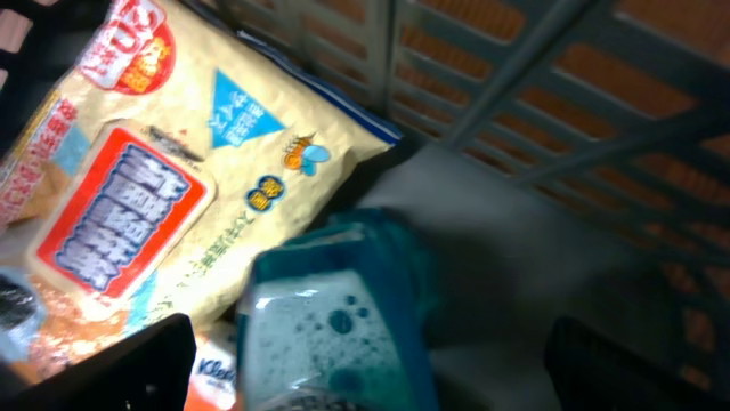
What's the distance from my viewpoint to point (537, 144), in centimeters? 12.2 cm.
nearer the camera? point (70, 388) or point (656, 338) Point (70, 388).
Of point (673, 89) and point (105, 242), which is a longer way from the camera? Point (105, 242).
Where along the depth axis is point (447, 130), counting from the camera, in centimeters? 15.2 cm.
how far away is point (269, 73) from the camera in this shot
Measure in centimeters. 14.6 cm.
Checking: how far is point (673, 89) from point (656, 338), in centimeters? 17.2 cm.
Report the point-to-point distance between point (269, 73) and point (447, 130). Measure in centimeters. 7.5 cm.
